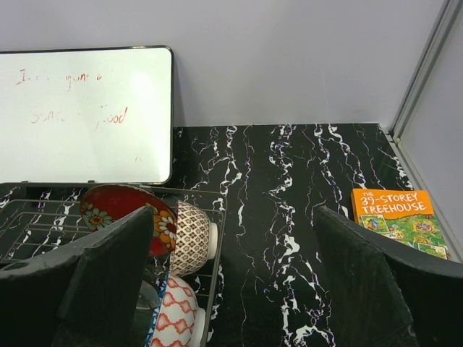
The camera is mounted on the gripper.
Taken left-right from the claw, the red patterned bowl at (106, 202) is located 0.188 metres to the left.
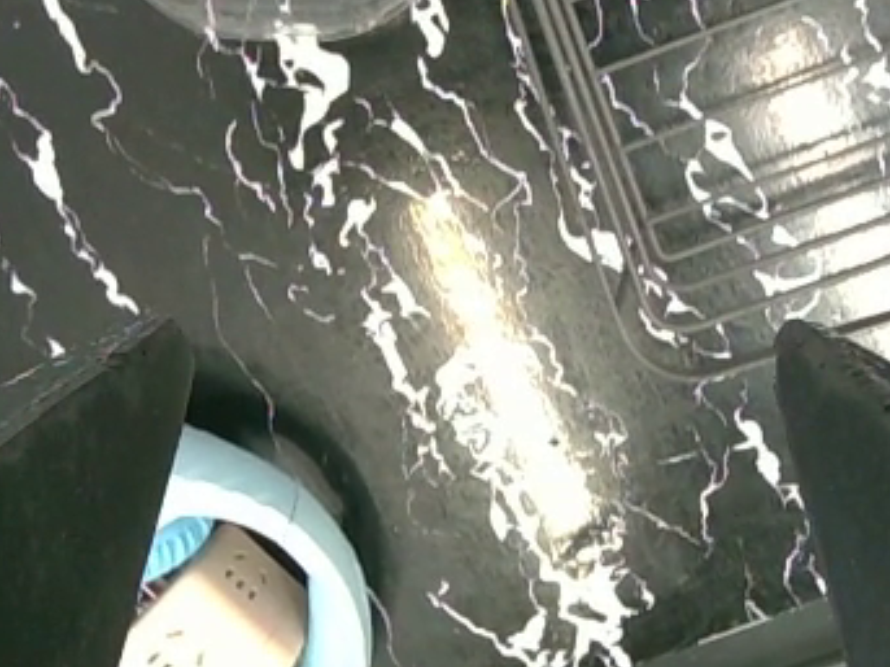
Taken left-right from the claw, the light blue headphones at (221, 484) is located 0.102 metres to the left.
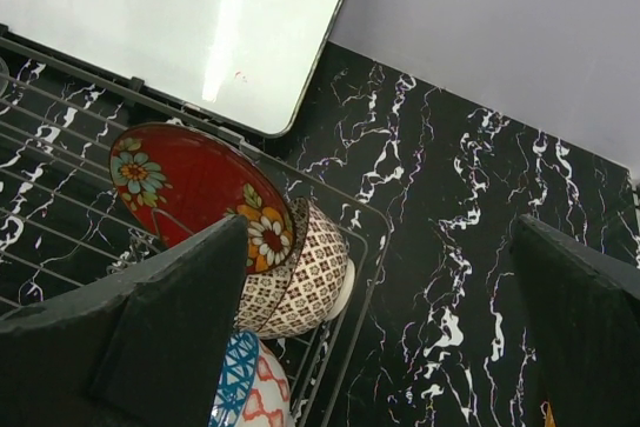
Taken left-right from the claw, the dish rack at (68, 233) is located 0.275 metres to the left.
